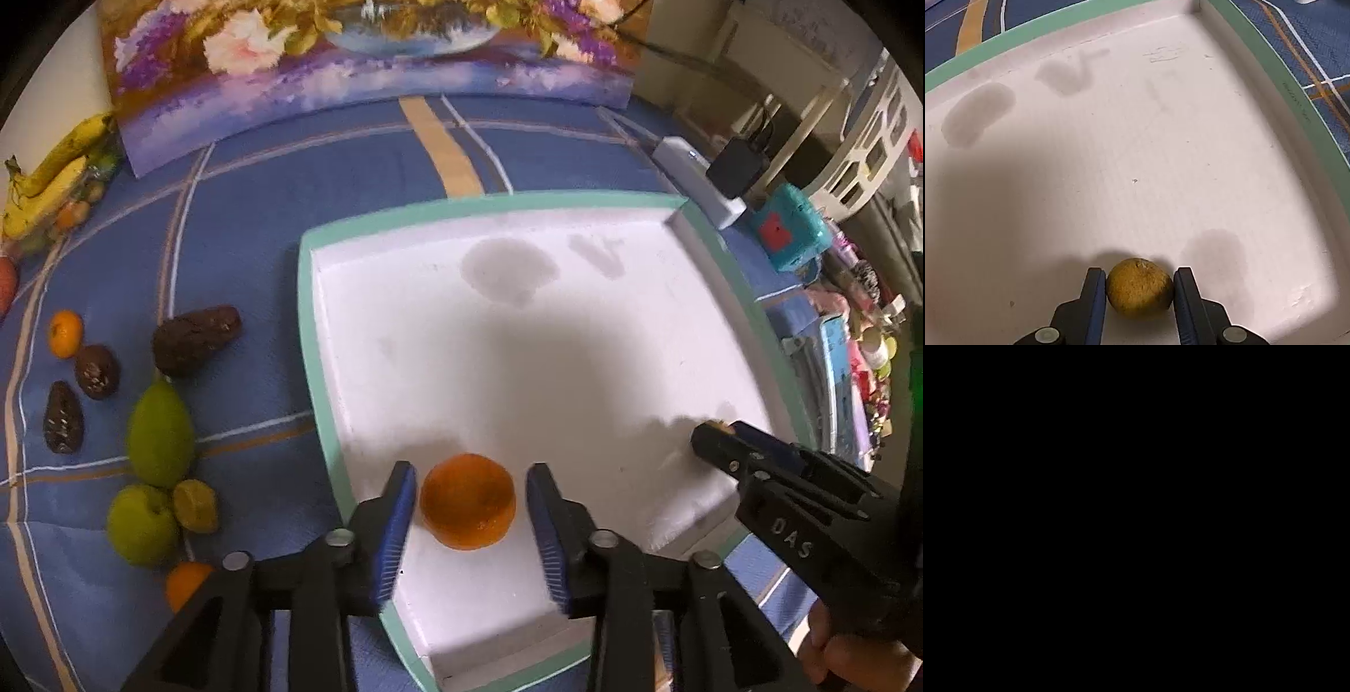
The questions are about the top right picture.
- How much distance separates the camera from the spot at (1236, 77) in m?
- 0.171 metres
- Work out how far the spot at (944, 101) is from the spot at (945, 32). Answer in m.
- 0.105 metres
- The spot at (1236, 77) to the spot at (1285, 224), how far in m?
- 0.090 metres
